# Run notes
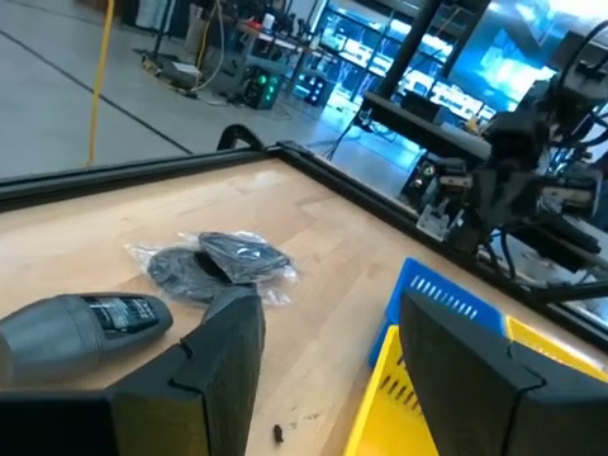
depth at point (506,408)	2.4 inches.
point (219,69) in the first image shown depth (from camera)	191.0 inches.
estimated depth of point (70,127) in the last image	100.9 inches.
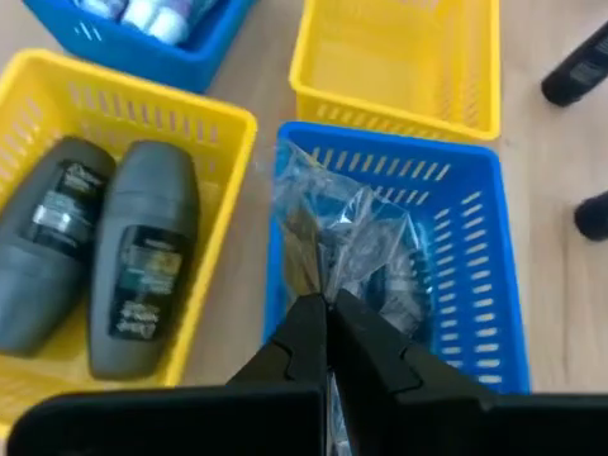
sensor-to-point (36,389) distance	6.6 inches.
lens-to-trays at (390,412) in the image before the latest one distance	12.3 inches.
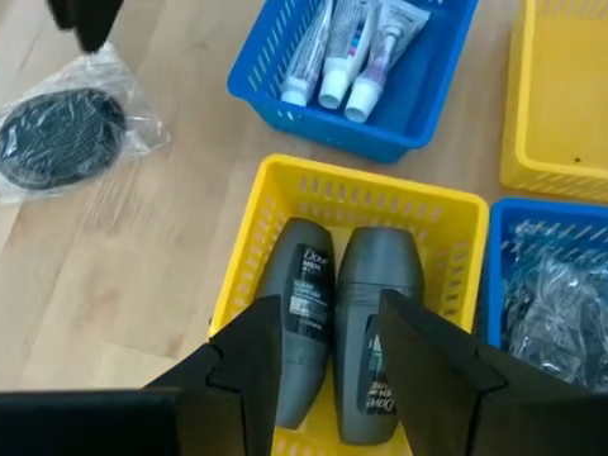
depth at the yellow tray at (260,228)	8.4 inches.
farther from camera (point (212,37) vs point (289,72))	Point (212,37).
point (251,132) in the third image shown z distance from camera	11.0 inches.
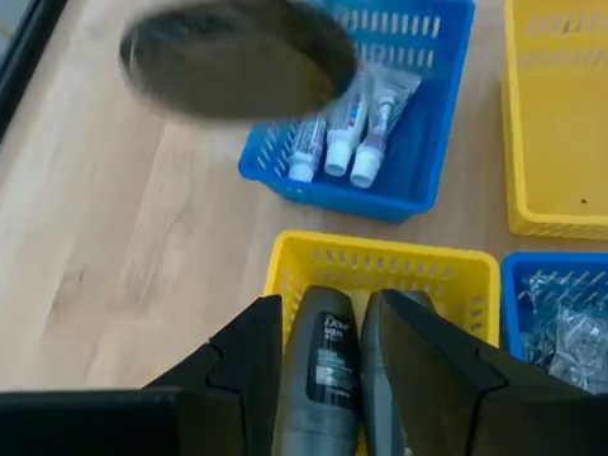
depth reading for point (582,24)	10.4 inches.
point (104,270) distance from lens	11.6 inches.
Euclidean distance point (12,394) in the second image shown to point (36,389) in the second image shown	0.4 inches.
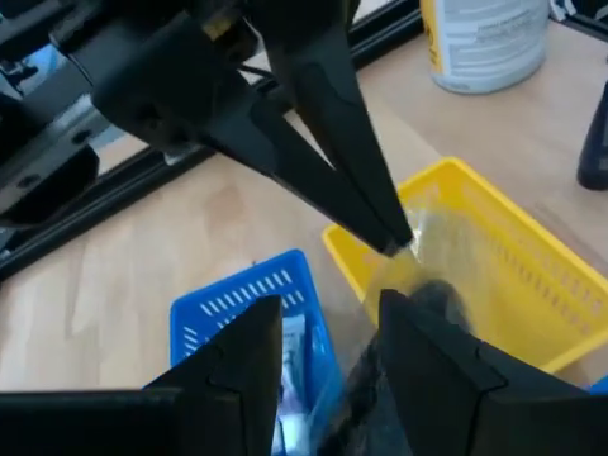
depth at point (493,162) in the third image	10.3 inches.
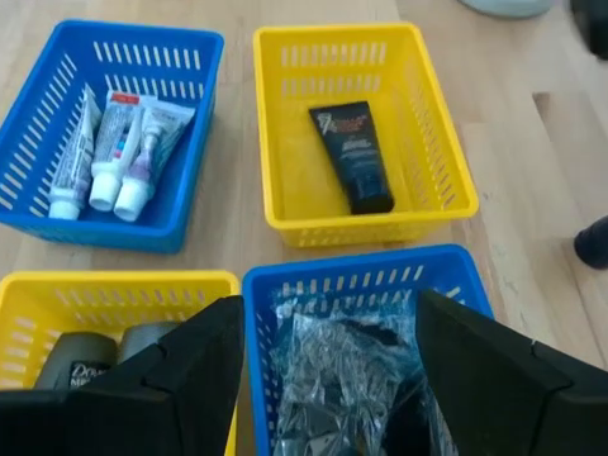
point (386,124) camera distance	12.3 inches.
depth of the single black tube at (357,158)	10.7 inches.
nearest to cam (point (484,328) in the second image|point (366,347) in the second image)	Point (366,347) in the second image.
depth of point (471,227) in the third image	7.8 inches.
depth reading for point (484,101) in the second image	9.1 inches.
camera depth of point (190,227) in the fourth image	11.7 inches.
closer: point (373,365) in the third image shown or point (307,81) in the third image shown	Point (373,365) in the third image shown.
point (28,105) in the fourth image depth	14.5 inches.
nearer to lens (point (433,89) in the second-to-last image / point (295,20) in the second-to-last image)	Point (295,20) in the second-to-last image.
